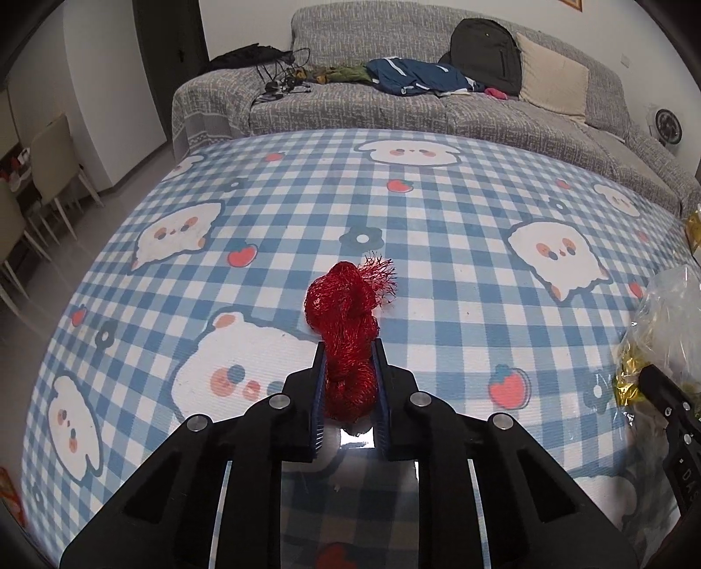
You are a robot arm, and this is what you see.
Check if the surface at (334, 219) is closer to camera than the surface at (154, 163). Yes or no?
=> yes
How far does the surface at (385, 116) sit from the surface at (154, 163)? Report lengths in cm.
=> A string stretched from the surface at (154, 163) to the surface at (385, 116) would measure 233.2 centimetres.
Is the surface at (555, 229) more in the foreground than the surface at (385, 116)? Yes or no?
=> yes
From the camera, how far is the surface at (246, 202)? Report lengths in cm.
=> Measured from the camera, the surface at (246, 202) is 22.6 centimetres away.
